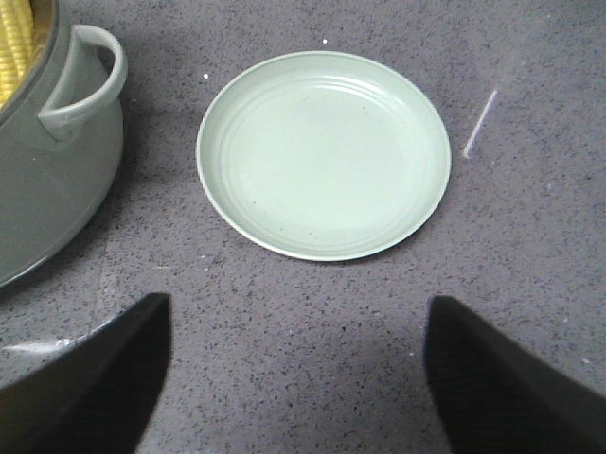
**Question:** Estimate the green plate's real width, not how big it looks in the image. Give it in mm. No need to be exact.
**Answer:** 199

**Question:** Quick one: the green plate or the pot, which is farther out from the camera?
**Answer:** green plate

